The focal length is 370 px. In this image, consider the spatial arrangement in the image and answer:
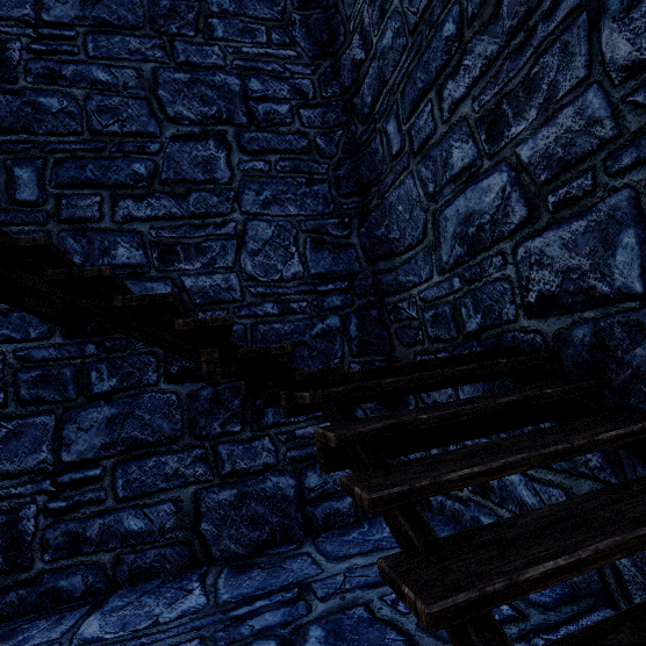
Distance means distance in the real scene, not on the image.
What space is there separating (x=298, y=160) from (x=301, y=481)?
4.00 metres

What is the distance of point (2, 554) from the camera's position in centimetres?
341

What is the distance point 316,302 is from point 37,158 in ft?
11.5

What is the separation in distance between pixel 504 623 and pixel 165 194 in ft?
16.3

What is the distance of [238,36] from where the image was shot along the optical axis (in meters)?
5.00

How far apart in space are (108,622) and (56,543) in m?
0.95

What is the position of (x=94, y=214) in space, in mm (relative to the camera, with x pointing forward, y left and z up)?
(4119, 2557, 1225)

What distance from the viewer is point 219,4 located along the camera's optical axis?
16.4 ft

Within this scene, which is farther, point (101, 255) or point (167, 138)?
point (167, 138)

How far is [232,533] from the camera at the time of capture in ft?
12.9

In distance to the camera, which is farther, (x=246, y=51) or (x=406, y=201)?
(x=246, y=51)

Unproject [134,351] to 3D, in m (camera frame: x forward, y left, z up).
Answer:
(3.99, 2.03, -0.30)

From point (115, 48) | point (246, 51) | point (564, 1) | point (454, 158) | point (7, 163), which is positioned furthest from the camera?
point (246, 51)

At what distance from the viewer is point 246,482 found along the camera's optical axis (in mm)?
4055

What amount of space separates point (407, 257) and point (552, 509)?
309 centimetres

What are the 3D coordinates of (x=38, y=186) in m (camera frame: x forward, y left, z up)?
(4.02, 3.11, 1.50)

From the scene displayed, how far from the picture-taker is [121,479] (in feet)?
12.3

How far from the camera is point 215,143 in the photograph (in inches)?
183

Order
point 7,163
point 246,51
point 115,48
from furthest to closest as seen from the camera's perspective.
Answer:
point 246,51 → point 115,48 → point 7,163

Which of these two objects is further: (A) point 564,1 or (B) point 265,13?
(B) point 265,13

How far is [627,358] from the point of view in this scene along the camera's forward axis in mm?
2092

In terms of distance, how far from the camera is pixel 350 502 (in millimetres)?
4310

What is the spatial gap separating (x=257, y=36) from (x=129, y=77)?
6.04 feet
